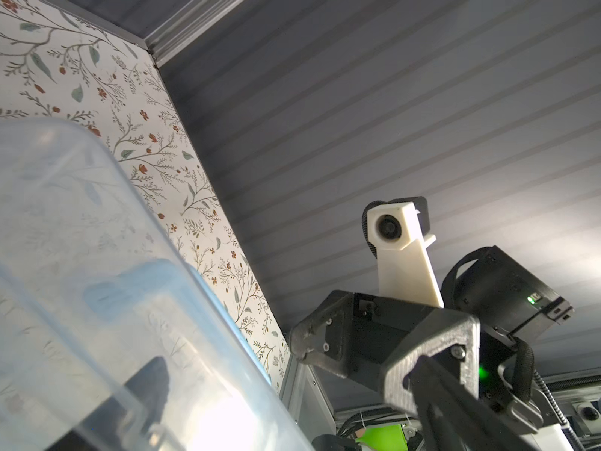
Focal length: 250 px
Distance of the point at (559, 223) from the lens? A rough figure will do.
510 mm
How far is the point at (566, 350) from me, looking through this camera? A rough figure will do.
572 mm
In terms of distance to the camera, which is greater: the point at (184, 39) or the point at (529, 50)?
the point at (184, 39)
What is the distance between the point at (184, 39) and the point at (382, 185), measured point to point? A rough figure will do.
528 mm
Find the distance between the point at (43, 109) and the camera. A rough figure will do.
278 mm
Looking at this photo, would you say the point at (369, 304) is nearer to the camera than the point at (382, 185)? Answer yes or no.
yes
